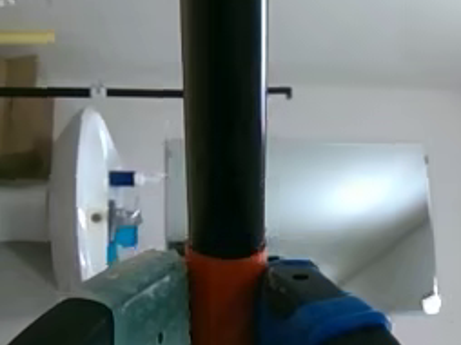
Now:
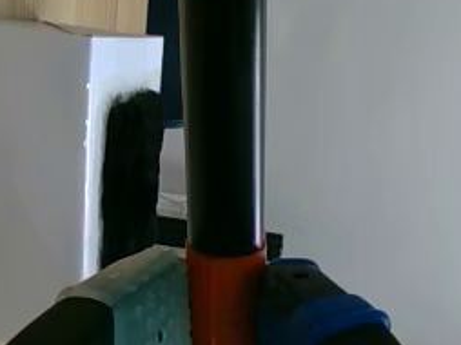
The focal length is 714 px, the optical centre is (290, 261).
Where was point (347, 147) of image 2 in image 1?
out of view
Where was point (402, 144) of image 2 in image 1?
out of view
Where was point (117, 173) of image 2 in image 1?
out of view
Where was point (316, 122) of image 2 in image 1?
out of view
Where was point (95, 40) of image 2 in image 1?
out of view
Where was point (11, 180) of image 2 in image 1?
out of view
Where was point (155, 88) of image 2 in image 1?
out of view
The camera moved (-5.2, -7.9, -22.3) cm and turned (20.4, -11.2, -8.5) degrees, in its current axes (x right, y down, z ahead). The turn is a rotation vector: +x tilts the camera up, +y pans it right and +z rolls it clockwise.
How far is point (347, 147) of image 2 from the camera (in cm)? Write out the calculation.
In image 1: out of view, so can't triangulate
Depth: about 179.1 cm
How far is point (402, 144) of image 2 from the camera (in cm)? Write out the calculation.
In image 1: out of view, so can't triangulate
Depth: about 174.4 cm
